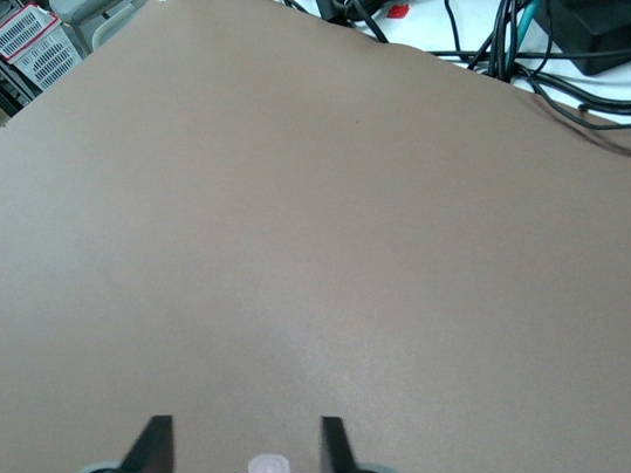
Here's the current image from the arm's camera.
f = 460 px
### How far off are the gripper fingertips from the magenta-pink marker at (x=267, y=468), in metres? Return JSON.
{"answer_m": 0.011}

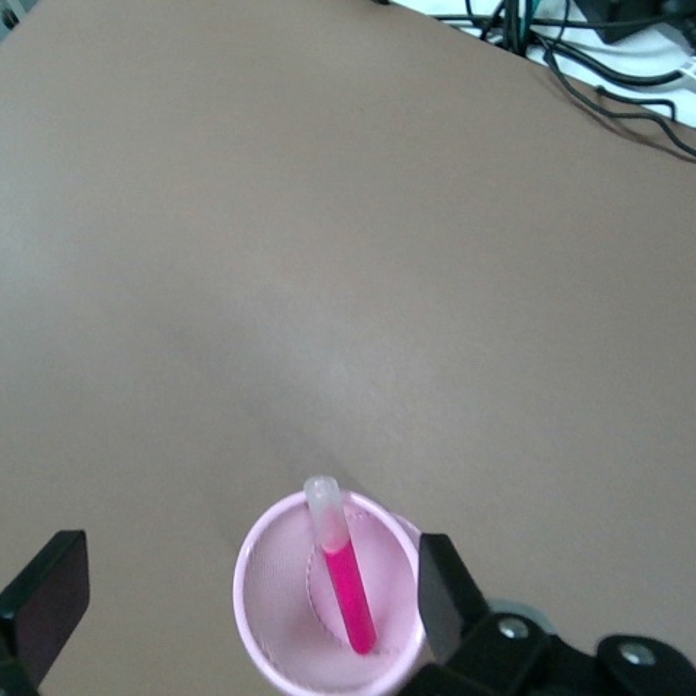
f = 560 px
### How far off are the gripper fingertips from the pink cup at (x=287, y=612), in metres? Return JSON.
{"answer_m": 0.154}

